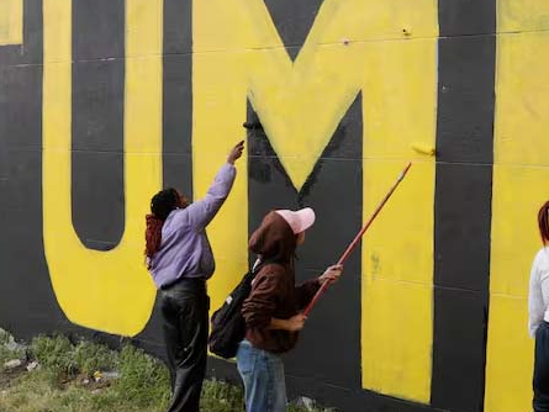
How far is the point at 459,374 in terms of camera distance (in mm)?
6054

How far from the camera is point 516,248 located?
5.68m

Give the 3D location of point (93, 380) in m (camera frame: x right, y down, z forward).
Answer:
(-1.36, 1.33, 8.51)

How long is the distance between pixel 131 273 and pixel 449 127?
11.4ft

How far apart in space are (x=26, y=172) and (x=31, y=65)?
3.03 feet

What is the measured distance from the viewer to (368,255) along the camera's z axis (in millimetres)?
6564

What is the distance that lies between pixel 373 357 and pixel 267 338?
1310mm

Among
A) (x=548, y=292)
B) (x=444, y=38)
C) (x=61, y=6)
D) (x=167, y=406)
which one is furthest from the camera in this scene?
(x=61, y=6)

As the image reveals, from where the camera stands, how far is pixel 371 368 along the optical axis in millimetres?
6610

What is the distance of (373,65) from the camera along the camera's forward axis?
21.0 ft

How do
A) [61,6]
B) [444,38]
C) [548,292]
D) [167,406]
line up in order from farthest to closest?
[61,6]
[167,406]
[444,38]
[548,292]

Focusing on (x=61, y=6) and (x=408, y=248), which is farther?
(x=61, y=6)

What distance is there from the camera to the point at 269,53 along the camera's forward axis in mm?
7116

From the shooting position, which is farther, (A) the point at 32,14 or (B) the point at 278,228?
(A) the point at 32,14

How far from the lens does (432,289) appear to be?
618 cm

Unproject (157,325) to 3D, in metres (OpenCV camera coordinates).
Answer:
(-0.86, 0.89, 8.30)

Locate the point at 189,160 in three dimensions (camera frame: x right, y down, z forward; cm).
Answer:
(-61, -33, 789)

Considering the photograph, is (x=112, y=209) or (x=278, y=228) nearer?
(x=278, y=228)

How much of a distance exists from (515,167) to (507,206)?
0.23 m

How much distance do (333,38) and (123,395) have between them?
9.83 ft

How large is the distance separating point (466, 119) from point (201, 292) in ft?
7.55

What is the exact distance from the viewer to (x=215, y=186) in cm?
704

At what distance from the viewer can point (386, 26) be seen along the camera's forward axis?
6288 mm
